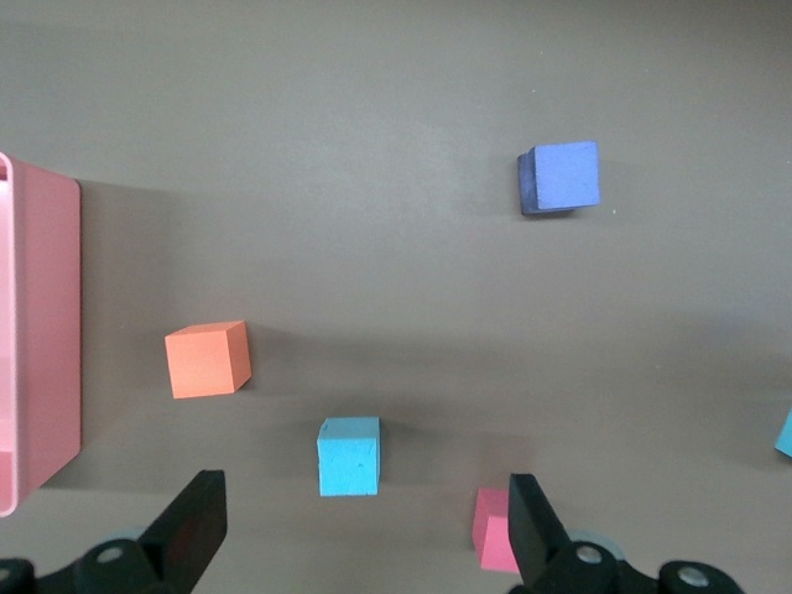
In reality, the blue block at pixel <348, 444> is 6 centimetres wide.
